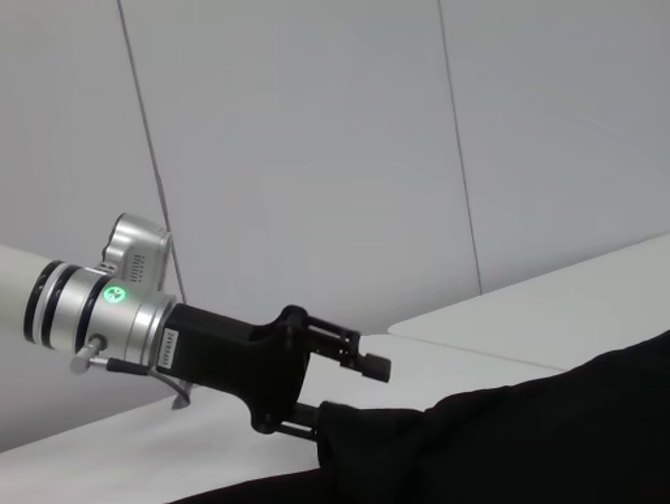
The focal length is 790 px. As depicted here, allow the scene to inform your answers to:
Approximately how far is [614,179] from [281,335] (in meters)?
0.78

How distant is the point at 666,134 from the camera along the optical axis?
3.888 feet

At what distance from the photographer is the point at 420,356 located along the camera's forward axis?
0.81m

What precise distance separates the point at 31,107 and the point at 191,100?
0.552 feet

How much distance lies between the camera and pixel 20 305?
51.8cm

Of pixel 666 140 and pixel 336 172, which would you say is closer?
pixel 336 172

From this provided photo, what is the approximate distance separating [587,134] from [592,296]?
11.72 inches

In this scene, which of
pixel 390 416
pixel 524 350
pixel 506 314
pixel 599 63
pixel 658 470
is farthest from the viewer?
pixel 599 63

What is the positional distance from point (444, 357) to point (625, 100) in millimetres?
567

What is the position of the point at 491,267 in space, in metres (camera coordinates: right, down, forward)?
(0.211, 0.021, 1.071)

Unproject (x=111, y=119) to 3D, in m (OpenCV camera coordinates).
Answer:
(-0.239, -0.142, 0.839)

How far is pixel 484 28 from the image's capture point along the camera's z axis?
1.04 meters

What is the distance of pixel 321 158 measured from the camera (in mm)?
950

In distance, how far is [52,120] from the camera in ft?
2.67

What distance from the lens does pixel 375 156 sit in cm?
98.2

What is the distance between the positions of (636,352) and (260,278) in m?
0.42

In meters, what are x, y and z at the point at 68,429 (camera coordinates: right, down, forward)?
(-0.280, 0.186, 0.826)

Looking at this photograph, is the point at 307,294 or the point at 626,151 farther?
the point at 626,151

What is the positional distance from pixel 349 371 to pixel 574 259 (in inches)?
18.82

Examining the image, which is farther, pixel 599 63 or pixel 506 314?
pixel 599 63

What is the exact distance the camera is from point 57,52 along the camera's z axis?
0.81m

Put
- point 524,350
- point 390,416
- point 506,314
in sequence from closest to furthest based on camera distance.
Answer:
point 390,416, point 524,350, point 506,314

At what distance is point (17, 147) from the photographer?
0.80 meters
